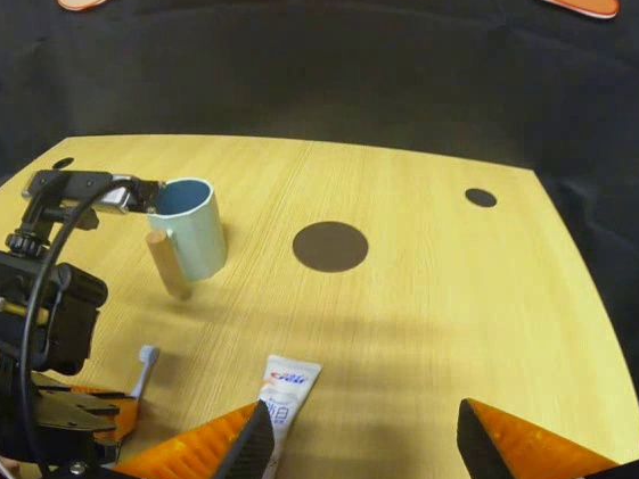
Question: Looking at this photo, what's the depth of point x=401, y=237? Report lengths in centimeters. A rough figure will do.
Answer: About 42 cm

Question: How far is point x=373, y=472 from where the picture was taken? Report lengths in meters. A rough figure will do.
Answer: About 0.21 m

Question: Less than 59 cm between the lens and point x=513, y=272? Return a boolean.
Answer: True

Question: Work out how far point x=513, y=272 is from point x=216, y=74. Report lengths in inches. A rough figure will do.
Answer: About 23 in

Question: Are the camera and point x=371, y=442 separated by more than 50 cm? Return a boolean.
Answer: False

